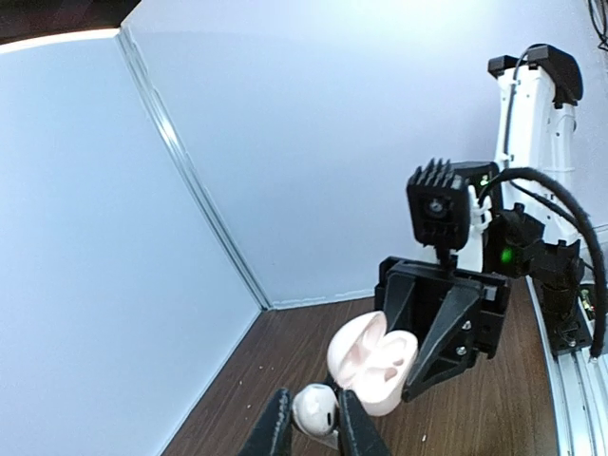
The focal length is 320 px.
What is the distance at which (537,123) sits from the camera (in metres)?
0.281

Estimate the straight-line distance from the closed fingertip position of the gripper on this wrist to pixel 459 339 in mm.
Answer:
132

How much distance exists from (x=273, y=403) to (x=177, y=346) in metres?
0.707

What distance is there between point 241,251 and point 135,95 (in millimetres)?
547

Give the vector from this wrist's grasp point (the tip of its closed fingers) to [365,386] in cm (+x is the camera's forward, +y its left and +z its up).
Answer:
(5.1, -2.5, -2.0)

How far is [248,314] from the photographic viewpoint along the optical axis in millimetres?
913

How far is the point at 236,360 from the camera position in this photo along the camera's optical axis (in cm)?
74.9

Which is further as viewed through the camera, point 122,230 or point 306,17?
point 122,230

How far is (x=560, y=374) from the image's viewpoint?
33.2cm

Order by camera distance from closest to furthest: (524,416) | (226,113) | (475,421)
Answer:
(524,416), (475,421), (226,113)

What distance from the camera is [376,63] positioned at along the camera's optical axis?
549mm

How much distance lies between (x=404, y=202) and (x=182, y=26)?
0.694 meters

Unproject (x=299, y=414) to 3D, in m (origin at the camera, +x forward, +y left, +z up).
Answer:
(0.087, 0.004, -0.054)

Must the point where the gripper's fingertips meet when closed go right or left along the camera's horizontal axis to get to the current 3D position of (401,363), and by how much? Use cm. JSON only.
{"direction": "right", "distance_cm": 4.5}

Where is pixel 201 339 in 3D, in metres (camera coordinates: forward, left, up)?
(0.749, 0.279, -0.258)

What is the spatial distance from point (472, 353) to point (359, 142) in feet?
1.726

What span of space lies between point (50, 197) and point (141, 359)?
0.394 m

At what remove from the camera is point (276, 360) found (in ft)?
2.234

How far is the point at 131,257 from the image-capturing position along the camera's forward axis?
64.5 centimetres

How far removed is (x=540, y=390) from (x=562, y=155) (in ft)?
1.047

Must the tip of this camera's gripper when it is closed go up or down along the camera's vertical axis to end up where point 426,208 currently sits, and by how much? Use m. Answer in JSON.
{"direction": "up", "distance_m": 0.070}

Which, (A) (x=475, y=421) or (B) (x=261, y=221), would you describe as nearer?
(A) (x=475, y=421)

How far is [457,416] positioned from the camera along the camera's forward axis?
373mm

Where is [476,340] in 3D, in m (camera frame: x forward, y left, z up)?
(0.201, -0.118, -0.074)

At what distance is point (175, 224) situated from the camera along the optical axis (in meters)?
0.772

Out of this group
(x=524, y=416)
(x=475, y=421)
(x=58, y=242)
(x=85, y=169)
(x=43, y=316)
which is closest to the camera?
(x=524, y=416)

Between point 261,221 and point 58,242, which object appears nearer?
point 58,242
